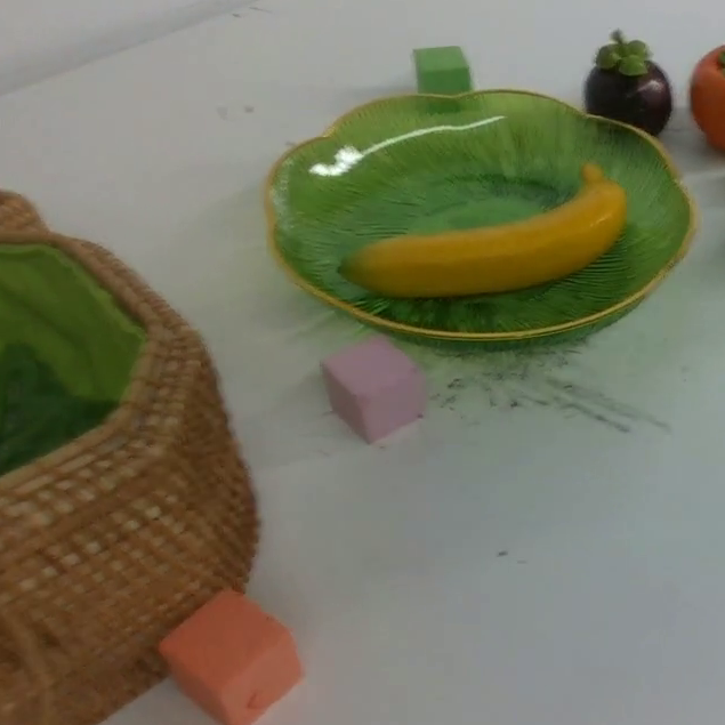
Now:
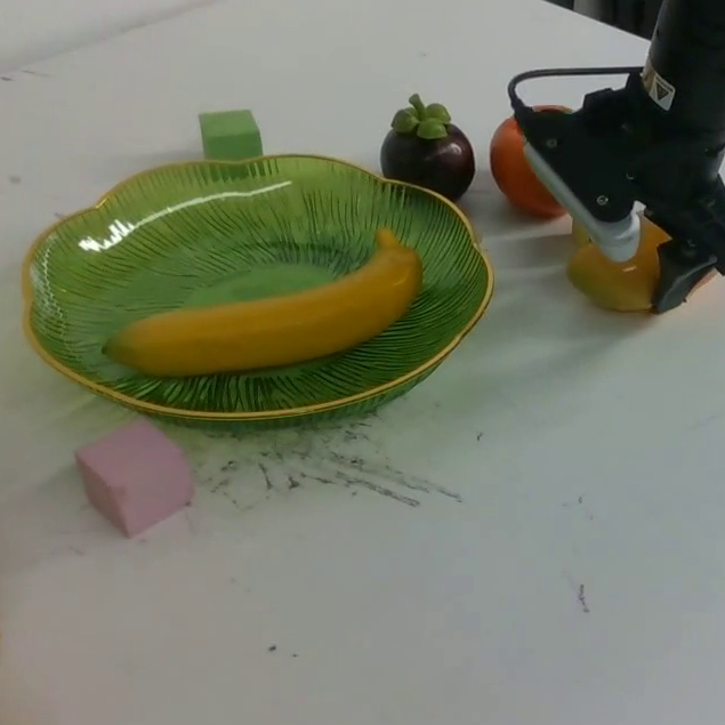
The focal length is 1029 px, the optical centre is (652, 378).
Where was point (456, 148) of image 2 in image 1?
[655, 86]
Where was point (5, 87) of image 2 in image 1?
[237, 22]
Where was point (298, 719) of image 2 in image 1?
[522, 625]
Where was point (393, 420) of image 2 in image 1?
[602, 350]
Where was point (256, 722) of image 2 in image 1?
[483, 624]
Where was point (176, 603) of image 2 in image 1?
[409, 509]
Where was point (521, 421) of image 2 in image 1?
out of view
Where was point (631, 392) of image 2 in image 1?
out of view
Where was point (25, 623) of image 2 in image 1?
[277, 518]
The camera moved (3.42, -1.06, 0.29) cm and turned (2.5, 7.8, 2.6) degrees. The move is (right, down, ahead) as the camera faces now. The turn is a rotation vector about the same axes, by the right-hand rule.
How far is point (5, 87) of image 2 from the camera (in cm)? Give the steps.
Match in image 1: (237, 22)
Lens distortion: small
With the camera's turn undone = (237, 22) rotated by (-2.5, -7.8, -2.6) degrees = (55, 72)
Shift in x = 55 - 5 = 50 px
Pixels from centre = 55 - 652 = -597 px
Depth = (focal length * move right - pixels from centre * move ahead) / shift = (1029 * 3.42 - (-597) * 0.29) / 50 = (3519.18 - (-173.13)) / 50 = 3692.31 / 50 = 73.8 cm
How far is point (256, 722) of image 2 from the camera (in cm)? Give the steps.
Match in image 1: (483, 624)
Lens distortion: small
With the camera's turn undone = (483, 624) rotated by (-2.5, -7.8, -2.6) degrees = (345, 692)
Shift in x = 345 - 256 = 89 px
Pixels from centre = 345 - 652 = -307 px
Depth = (focal length * move right - pixels from centre * move ahead) / shift = (1029 * 3.42 - (-307) * 0.29) / 89 = (3519.18 - (-89.03)) / 89 = 3608.21 / 89 = 40.5 cm
